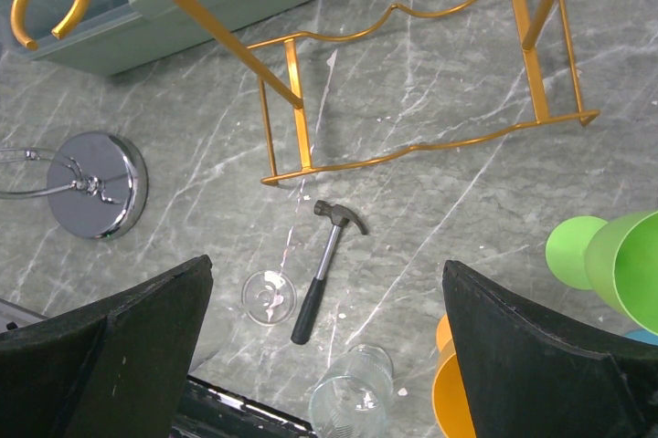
Operator: is the green cup seen at (643,257) right of your jaws? (Y/N)
Robot: Y
Operator: Is it more than 50 cm in a straight line from the gripper's fingertips to the black-handled hammer seen at (339,213)? (Y/N)
Robot: N
